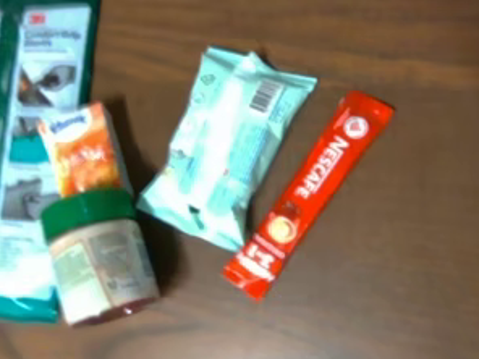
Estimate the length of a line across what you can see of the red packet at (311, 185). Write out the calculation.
Physical size: about 15.7 cm
Opposite edges: (240, 287), (374, 98)
Apparent size = sqrt((374 - 240)^2 + (287 - 98)^2) = 232 px
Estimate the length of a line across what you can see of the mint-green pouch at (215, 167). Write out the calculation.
Physical size: about 13.1 cm
Opposite edges: (187, 232), (263, 62)
Apparent size = sqrt((263 - 187)^2 + (232 - 62)^2) = 186 px
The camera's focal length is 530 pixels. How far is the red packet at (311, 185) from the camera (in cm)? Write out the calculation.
Depth = focal length * physical size / apparent size = 530 * 15.7 / 232 = 35.9 cm
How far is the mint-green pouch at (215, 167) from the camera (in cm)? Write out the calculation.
Depth = focal length * physical size / apparent size = 530 * 13.1 / 186 = 37.3 cm
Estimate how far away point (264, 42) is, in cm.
38.1
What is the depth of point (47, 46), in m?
0.43
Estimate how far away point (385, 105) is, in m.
0.35
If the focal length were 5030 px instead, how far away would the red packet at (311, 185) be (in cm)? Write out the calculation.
Depth = focal length * physical size / apparent size = 5030 * 15.7 / 232 = 340.4 cm
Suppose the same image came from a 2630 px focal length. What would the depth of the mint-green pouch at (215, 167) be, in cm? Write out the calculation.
Depth = focal length * physical size / apparent size = 2630 * 13.1 / 186 = 185.2 cm
